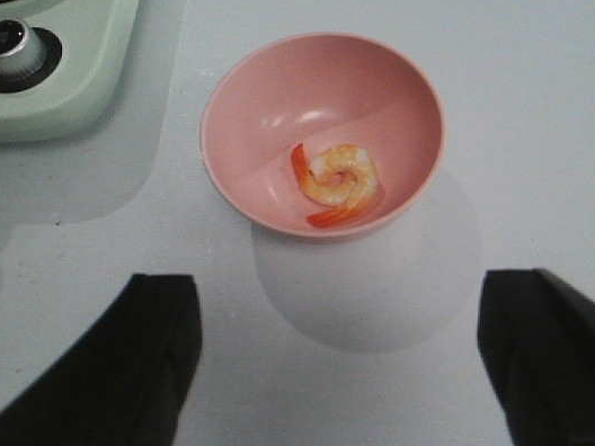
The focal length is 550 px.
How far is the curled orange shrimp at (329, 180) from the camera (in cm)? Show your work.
True span ≈ 4.9 cm
Edges: (300, 189), (376, 168)
Span in the image = √((376 − 300)² + (189 − 168)²) = 79 px
Depth = focal length × true span ÷ span in the image = 550 × 4.9 ÷ 79 = 34.1 cm
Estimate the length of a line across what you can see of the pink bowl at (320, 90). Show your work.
True span ≈ 13.3 cm
Edges: (203, 116), (441, 153)
Span in the image = √((441 − 203)² + (153 − 116)²) = 241 px
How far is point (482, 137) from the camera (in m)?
0.368
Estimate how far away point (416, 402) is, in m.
0.289
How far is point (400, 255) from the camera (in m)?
0.330
